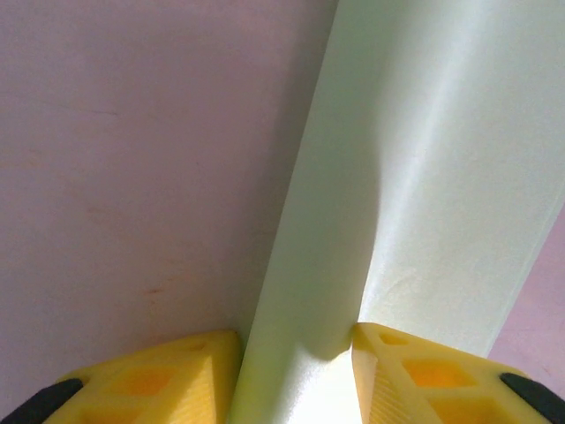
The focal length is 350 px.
farther from camera (the surface at (186, 81) vs the surface at (387, 254)): surface at (387, 254)
real distance the surface at (425, 298) to the paper located at (425, 177) (millimeters): 35
the paper located at (425, 177) depth from viewpoint (millimeters): 85
